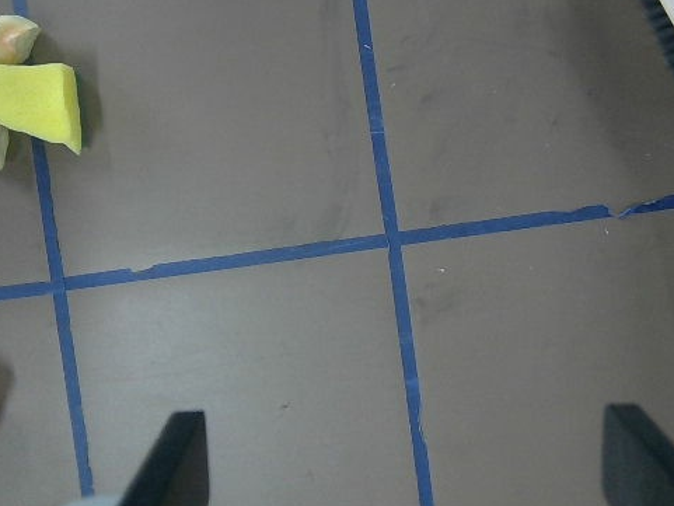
Based on this wrist cam shot, is the wedge left of where the TCP is now? (Y/N)
Y.
710 mm forward along the gripper axis — would that still leave it short of the wedge? (Y/N)
N.
